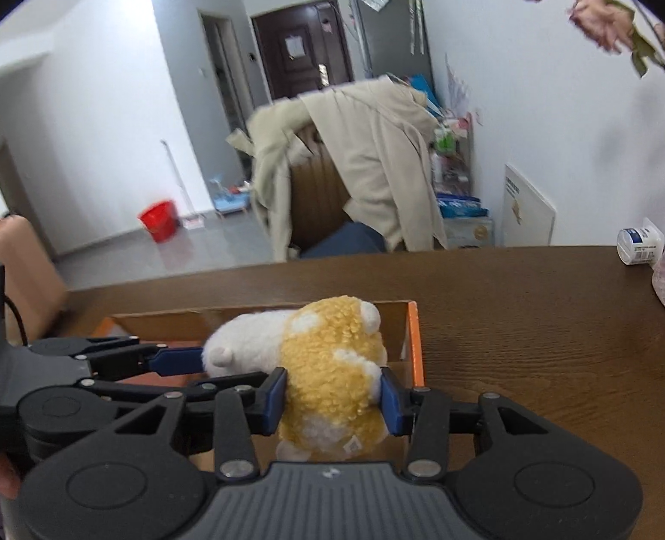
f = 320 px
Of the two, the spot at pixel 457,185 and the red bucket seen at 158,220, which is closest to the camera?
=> The spot at pixel 457,185
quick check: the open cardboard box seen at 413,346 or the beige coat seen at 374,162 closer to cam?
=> The open cardboard box
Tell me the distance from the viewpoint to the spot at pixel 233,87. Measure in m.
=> About 3.17 metres
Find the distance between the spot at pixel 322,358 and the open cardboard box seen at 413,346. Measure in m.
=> About 0.09 metres
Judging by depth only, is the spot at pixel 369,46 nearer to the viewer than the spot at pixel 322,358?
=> No
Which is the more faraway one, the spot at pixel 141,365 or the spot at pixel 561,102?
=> The spot at pixel 561,102
